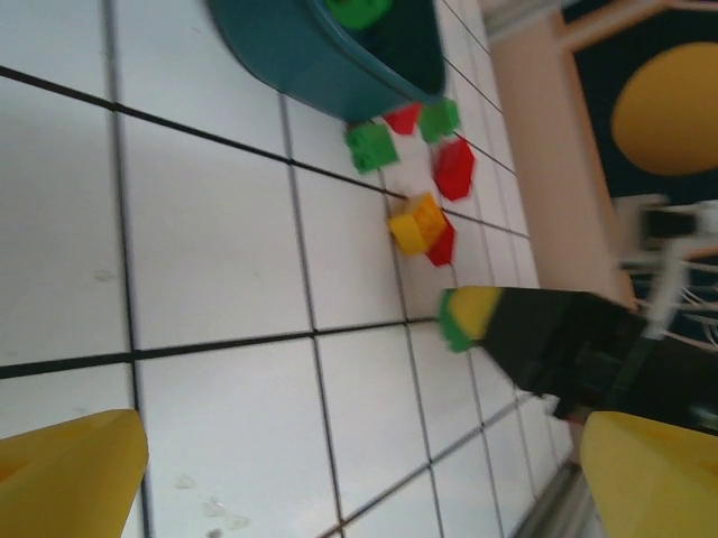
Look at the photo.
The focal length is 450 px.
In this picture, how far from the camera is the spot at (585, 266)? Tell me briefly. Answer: Approximately 64 centimetres.
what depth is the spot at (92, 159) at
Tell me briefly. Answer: Maybe 17 centimetres.
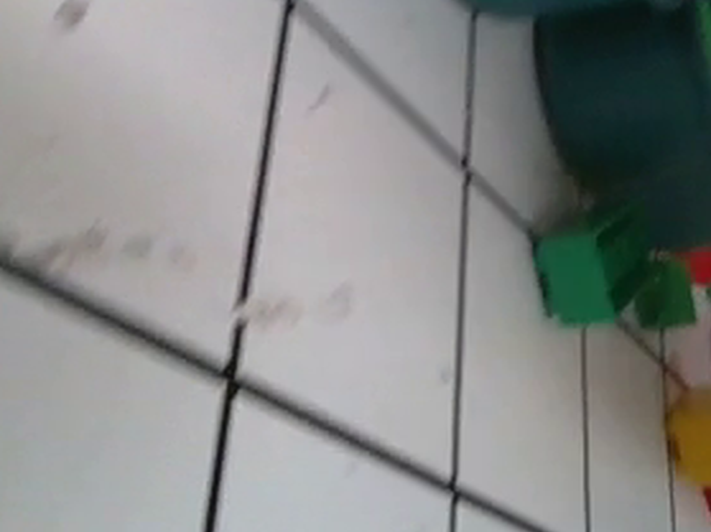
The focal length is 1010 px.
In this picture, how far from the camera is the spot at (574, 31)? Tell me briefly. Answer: Approximately 38 centimetres.
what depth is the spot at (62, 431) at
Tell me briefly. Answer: Maybe 17 centimetres.
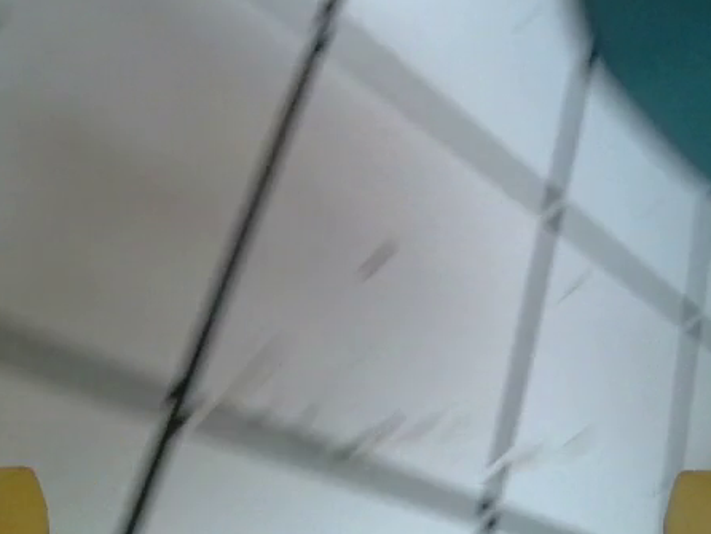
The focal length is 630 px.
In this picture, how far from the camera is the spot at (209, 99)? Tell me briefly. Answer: Approximately 14 centimetres.
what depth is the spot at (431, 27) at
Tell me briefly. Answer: Maybe 18 centimetres.
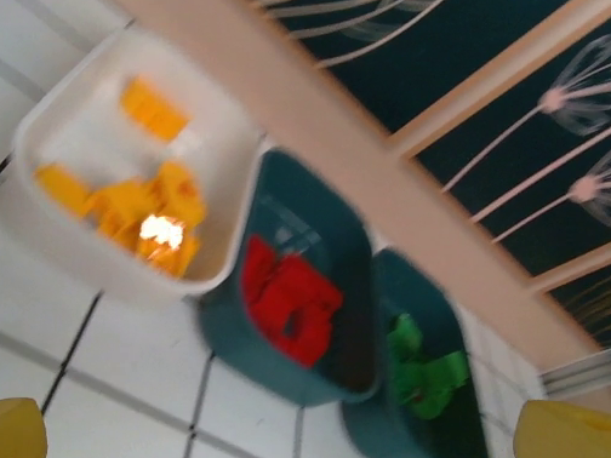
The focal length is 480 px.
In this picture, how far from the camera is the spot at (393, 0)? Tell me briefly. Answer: Approximately 51 centimetres.
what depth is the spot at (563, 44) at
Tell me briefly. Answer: Maybe 53 centimetres.
